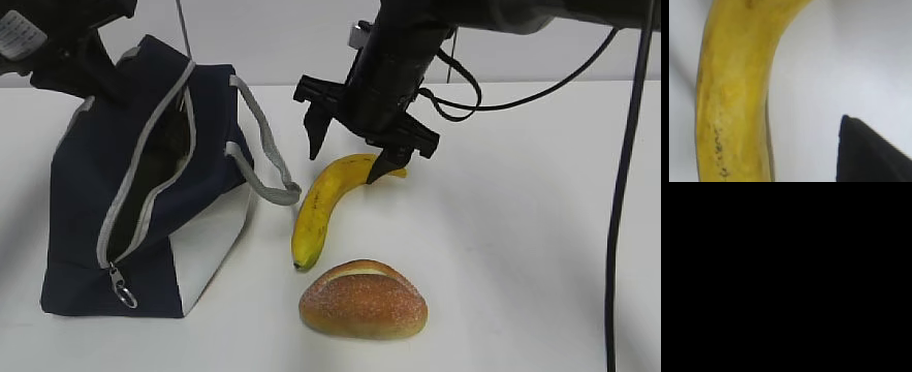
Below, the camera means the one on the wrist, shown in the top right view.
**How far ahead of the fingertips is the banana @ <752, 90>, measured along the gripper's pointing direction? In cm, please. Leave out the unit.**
4.4

